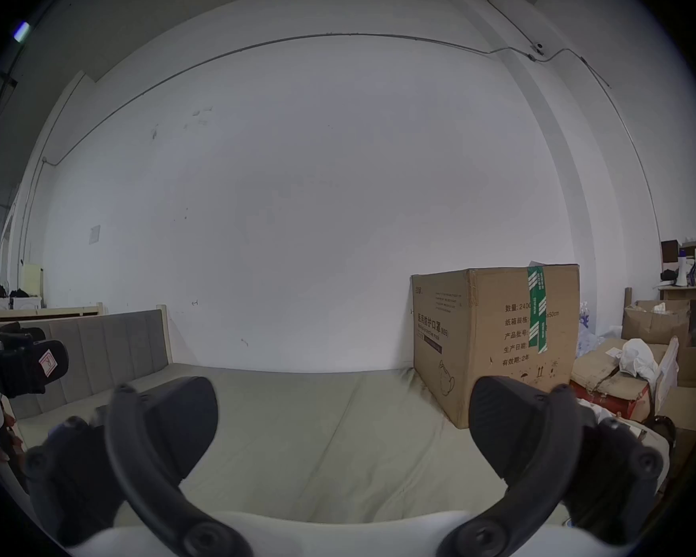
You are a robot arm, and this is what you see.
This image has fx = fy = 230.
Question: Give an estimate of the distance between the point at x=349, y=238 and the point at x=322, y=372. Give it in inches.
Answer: about 28.7 inches

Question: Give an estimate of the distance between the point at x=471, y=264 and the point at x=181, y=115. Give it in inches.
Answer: about 96.0 inches

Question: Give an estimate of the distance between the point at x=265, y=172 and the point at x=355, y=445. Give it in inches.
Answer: about 54.4 inches

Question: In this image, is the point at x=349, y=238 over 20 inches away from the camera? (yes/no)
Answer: yes

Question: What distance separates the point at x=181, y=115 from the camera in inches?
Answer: about 46.8 inches

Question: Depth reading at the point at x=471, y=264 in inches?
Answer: about 46.2 inches

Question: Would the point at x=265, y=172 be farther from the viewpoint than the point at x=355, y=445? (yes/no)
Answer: yes

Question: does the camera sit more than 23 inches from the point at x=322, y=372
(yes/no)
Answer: yes

